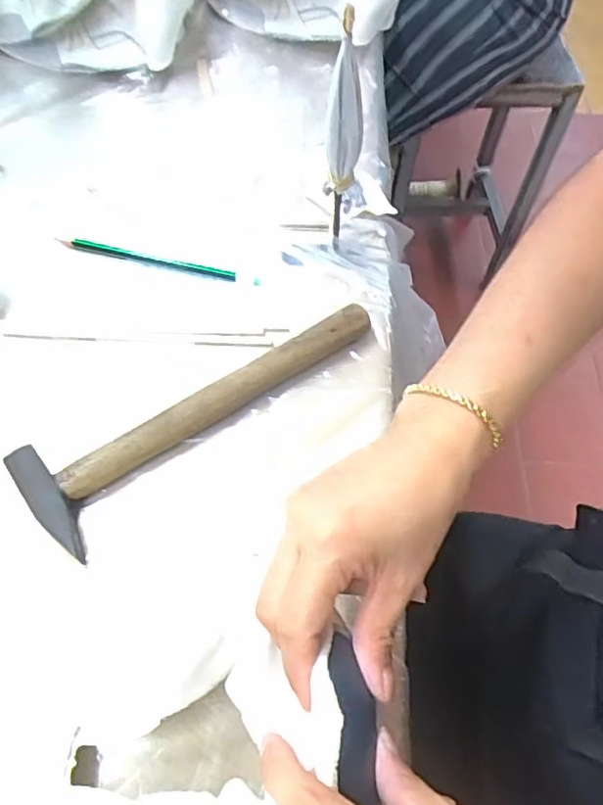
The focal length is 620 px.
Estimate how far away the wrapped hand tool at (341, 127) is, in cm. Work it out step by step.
Edge pixels: (350, 5), (335, 249)
Real size parallel to the image plane: about 16.2 cm
Size in pixels = sqrt((350 - 335)^2 + (249 - 5)^2) = 244 px
Distance = focal length * real size / size in pixels = 620 * 16.2 / 244 = 41.2 cm
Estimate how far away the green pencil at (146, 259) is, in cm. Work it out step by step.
Edge pixels: (57, 240), (260, 282)
Real size parallel to the image plane: about 16.1 cm
Size in pixels = sqrt((260 - 57)^2 + (282 - 240)^2) = 207 px
Distance = focal length * real size / size in pixels = 620 * 16.1 / 207 = 48.2 cm
